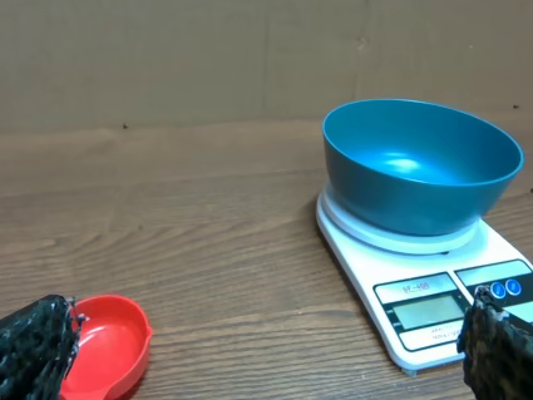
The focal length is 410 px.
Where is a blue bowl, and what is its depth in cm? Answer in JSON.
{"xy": [424, 162], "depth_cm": 42.1}
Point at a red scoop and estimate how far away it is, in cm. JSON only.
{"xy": [109, 368], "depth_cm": 25.6}
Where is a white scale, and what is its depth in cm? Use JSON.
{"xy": [415, 275], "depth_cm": 31.8}
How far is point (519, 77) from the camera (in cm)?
70.6
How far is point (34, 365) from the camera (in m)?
0.082
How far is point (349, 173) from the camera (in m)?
0.322
